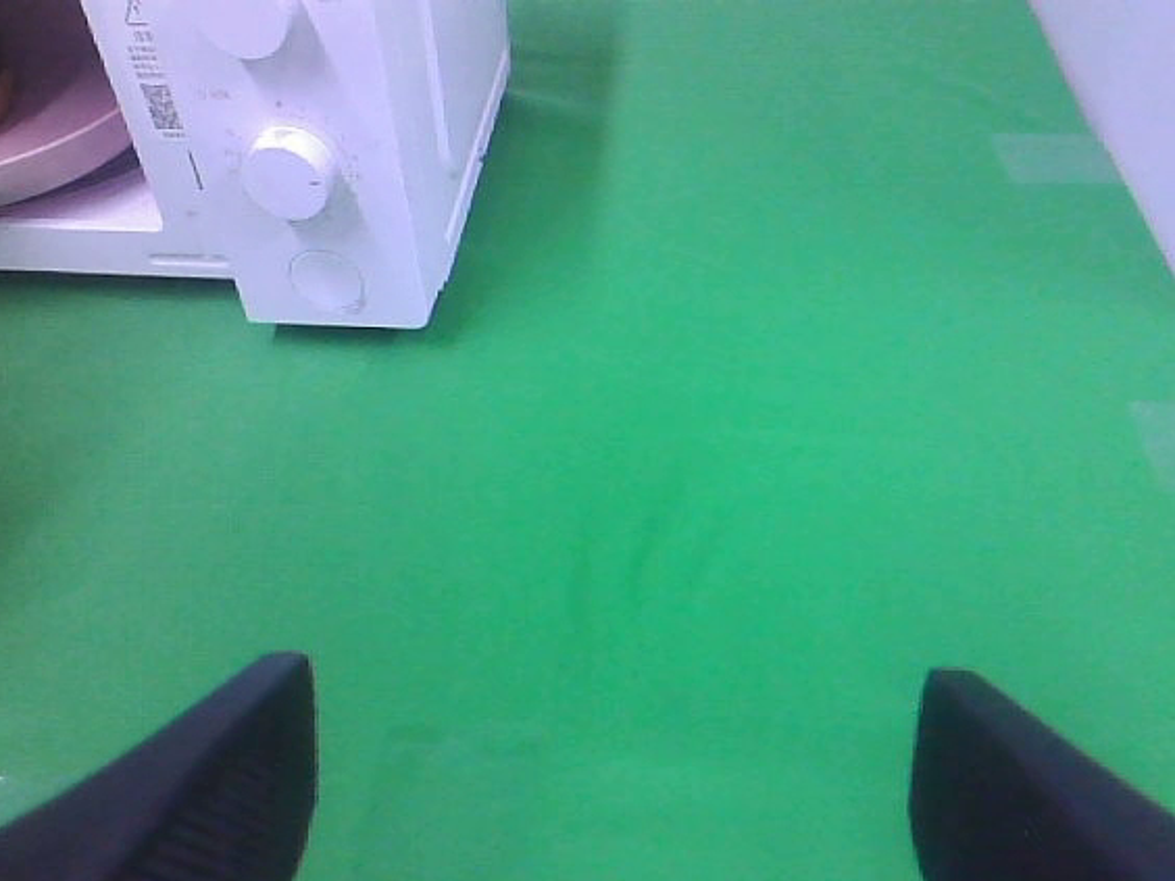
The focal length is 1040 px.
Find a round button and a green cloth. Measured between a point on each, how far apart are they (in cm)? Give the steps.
Round button: at (288, 171), depth ≈ 43.9 cm
Green cloth: at (788, 411), depth ≈ 50.4 cm
Difference across the image ≈ 24.0 cm
Depth difference = 50.4 - 43.9 = 6.5 cm
Straight-line distance = √(difference across the image² + depth difference²) = √(24.0² + 6.5²) = 24.9 cm
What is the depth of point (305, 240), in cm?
48.1
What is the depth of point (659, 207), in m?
0.62
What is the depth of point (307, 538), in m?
0.45
